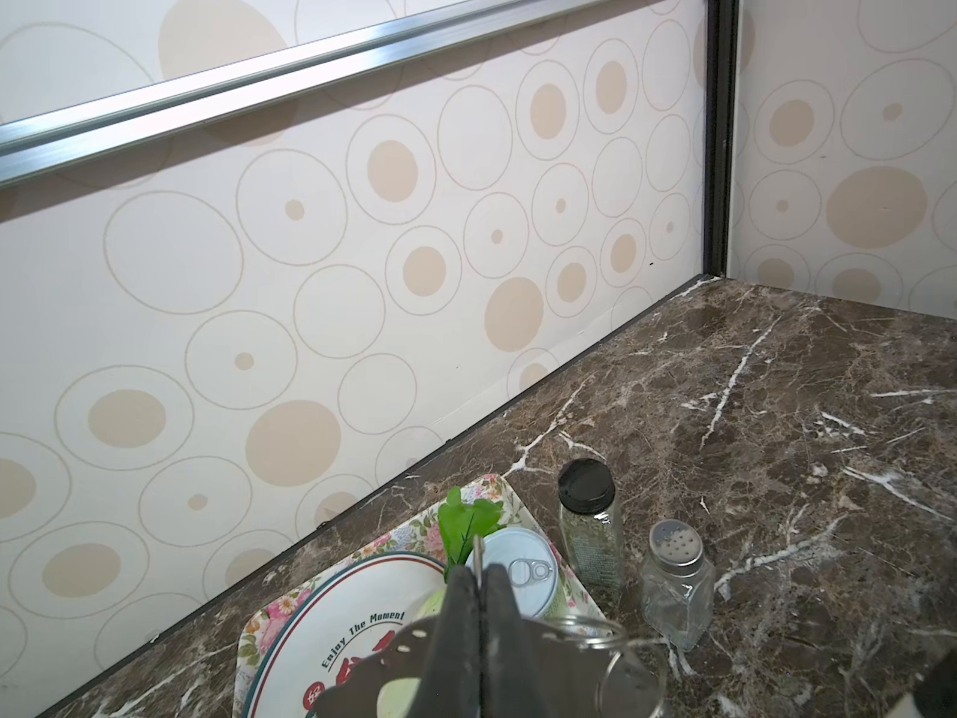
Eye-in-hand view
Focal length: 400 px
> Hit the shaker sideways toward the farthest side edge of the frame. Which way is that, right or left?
left
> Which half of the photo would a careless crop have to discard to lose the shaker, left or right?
right
